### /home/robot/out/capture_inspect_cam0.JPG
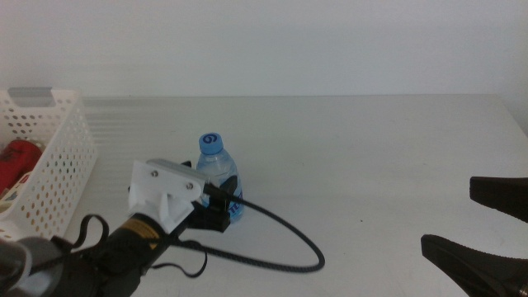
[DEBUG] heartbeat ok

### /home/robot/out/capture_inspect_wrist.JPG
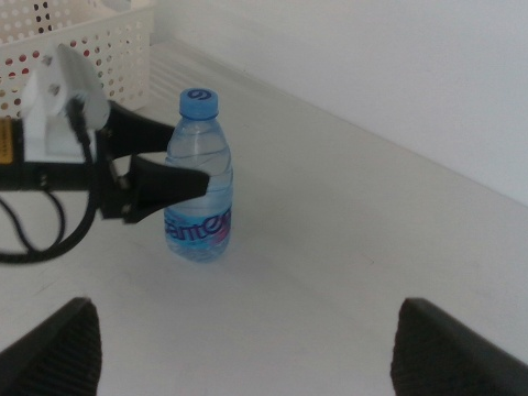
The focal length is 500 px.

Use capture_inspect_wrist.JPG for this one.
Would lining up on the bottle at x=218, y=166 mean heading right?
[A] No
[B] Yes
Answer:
[A] No
